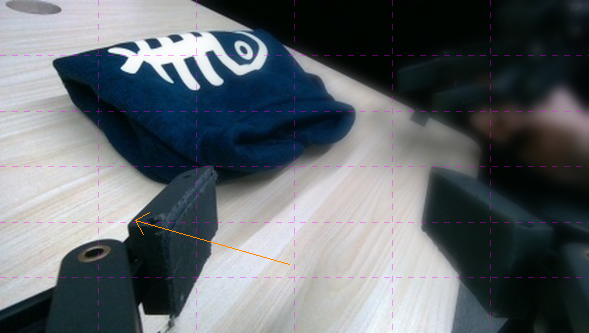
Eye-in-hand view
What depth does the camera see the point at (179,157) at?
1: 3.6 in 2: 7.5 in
2
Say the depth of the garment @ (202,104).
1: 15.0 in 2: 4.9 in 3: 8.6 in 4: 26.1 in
3
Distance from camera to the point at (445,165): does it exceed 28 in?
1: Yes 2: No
2
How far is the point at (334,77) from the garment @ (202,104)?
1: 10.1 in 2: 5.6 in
1
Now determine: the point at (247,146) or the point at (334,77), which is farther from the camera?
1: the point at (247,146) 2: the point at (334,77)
2
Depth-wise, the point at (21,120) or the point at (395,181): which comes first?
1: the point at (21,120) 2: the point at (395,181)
1
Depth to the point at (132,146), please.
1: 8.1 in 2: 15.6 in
1
